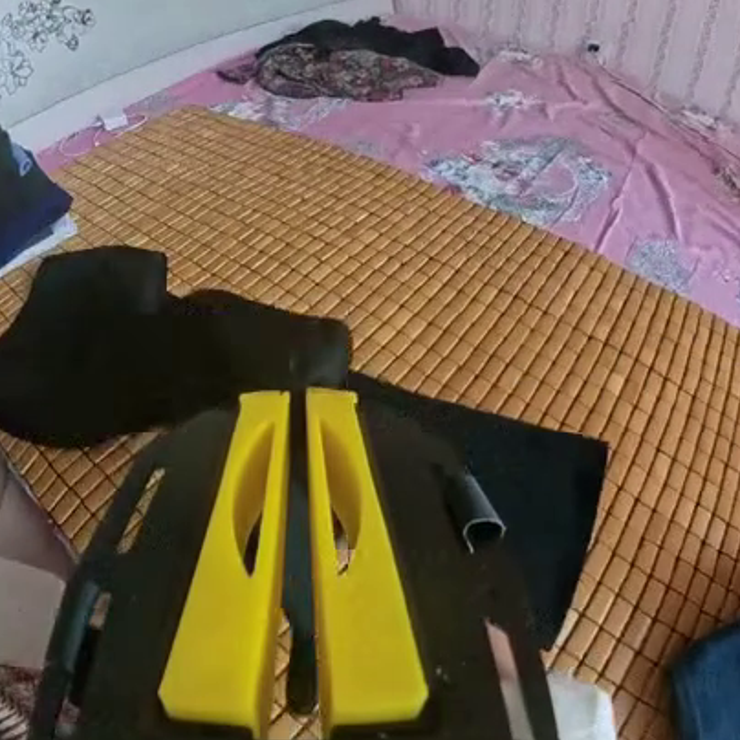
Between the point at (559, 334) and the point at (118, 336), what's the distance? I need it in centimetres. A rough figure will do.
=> The distance separating the point at (559, 334) and the point at (118, 336) is roughly 62cm.
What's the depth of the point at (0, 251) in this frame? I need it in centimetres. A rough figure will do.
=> Along the camera's viewing axis, the point at (0, 251) is 74cm out.
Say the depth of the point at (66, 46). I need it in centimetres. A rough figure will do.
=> From where the picture was taken, the point at (66, 46) is about 99cm away.
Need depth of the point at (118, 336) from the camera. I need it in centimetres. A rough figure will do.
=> Relative to the camera, the point at (118, 336) sits at a depth of 66cm.
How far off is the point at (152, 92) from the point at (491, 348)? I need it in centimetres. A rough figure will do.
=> From the point at (491, 348) to the point at (152, 92) it is 120cm.
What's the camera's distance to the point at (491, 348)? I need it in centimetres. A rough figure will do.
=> In camera coordinates, the point at (491, 348) has a depth of 69cm.
